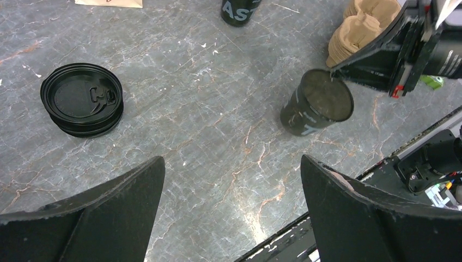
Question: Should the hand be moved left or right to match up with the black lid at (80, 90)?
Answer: Left, no doubt.

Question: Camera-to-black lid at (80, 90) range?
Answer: Maybe 31.7 centimeters.

